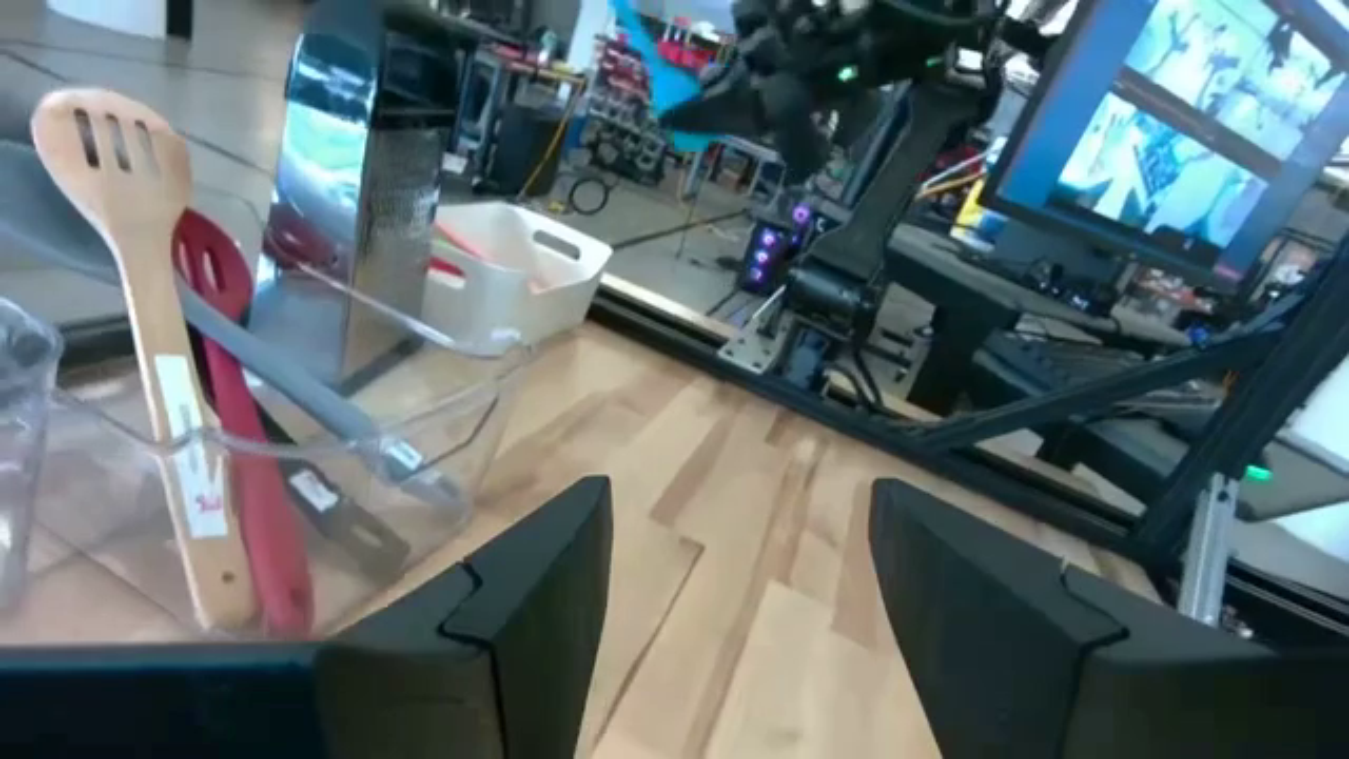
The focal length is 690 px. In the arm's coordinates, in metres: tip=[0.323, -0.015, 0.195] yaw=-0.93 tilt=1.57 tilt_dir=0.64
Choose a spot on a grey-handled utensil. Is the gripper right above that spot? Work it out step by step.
Grey-handled utensil: pixel (317, 412)
Going straight down, the gripper lands: below the image
Error right in the image ≈ -0.152 m
Error up in the image ≈ 0.226 m
Image right, in the arm's axes = (cos(yaw), sin(yaw)) = (cos(-0.93), sin(-0.93)) = (0.598, -0.802)
Image up, in the arm's axes = (-sin(yaw), cos(yaw)) = (0.802, 0.598)
Move = error right × image right + error up × image up = -0.152 × (0.598, -0.802) + 0.226 × (0.802, 0.598) = (0.090, 0.257) m
Goal = tip + move = (0.323, -0.015) + (0.090, 0.257) = (0.413, 0.242) m
Distance to move = √(0.090² + 0.257²) = 0.272 m
Lined up (within 0.02 m)? 0.272 ≥ 0.02, so no
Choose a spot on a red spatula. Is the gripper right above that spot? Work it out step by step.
Red spatula: pixel (228, 401)
Going straight down, the gripper lands: below the image
Error right in the image ≈ -0.187 m
Error up in the image ≈ 0.208 m
Image right, in the arm's axes = (cos(yaw), sin(yaw)) = (cos(-0.93), sin(-0.93)) = (0.598, -0.802)
Image up, in the arm's axes = (-sin(yaw), cos(yaw)) = (0.802, 0.598)
Move = error right × image right + error up × image up = -0.187 × (0.598, -0.802) + 0.208 × (0.802, 0.598) = (0.055, 0.274) m
Goal = tip + move = (0.323, -0.015) + (0.055, 0.274) = (0.378, 0.259) m
Distance to move = √(0.055² + 0.274²) = 0.279 m
Lined up (within 0.02 m)? 0.279 ≥ 0.02, so no
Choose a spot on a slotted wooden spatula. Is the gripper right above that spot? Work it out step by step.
Slotted wooden spatula: pixel (140, 254)
Going straight down, the gripper lands: below the image
Error right in the image ≈ -0.248 m
Error up in the image ≈ 0.225 m
Image right, in the arm's axes = (cos(yaw), sin(yaw)) = (cos(-0.93), sin(-0.93)) = (0.598, -0.802)
Image up, in the arm's axes = (-sin(yaw), cos(yaw)) = (0.802, 0.598)
Move = error right × image right + error up × image up = -0.248 × (0.598, -0.802) + 0.225 × (0.802, 0.598) = (0.032, 0.333) m
Goal = tip + move = (0.323, -0.015) + (0.032, 0.333) = (0.355, 0.318) m
Distance to move = √(0.032² + 0.333²) = 0.335 m
Lined up (within 0.02 m)? 0.335 ≥ 0.02, so no
